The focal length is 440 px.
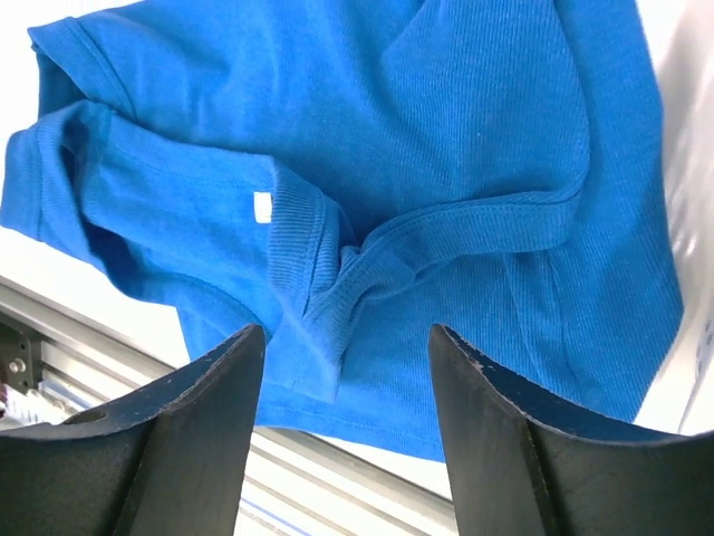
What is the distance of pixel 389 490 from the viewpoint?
28.0 cm

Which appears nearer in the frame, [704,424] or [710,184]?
[710,184]

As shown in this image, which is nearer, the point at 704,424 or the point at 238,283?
the point at 704,424

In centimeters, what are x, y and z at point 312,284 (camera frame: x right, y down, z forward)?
(-1.8, 0.5, 18.1)

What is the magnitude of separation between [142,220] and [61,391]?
0.248m

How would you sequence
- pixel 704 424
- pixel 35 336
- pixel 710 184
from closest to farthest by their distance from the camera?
pixel 710 184 < pixel 704 424 < pixel 35 336

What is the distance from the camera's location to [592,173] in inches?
6.75

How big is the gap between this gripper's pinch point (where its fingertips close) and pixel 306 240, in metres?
0.049

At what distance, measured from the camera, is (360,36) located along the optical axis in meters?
0.195

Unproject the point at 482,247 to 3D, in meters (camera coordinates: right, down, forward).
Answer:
(0.056, -0.011, 0.194)

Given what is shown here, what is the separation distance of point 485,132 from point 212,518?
0.160 metres

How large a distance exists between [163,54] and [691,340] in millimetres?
304

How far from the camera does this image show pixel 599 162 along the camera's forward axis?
0.168 metres

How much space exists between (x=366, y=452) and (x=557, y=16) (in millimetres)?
251

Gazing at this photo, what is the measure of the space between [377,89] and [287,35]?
6.2cm

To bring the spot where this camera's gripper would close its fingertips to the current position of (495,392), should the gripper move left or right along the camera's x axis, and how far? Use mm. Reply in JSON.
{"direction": "right", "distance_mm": 32}

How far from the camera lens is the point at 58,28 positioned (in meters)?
0.246

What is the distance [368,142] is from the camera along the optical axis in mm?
203

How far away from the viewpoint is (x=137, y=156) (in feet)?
0.858

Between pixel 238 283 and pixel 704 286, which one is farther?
pixel 238 283

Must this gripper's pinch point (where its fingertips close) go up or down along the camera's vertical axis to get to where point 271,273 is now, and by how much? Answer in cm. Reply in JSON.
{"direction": "up", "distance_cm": 2.0}

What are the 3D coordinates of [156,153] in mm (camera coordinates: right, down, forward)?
(-117, -69, 254)

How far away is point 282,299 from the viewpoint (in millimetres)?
194

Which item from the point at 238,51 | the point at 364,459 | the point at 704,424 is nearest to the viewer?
the point at 704,424

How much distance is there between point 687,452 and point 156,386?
0.088 metres

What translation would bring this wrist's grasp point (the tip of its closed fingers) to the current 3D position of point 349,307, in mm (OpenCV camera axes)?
(1, -6, 27)

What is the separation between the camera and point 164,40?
0.245 meters
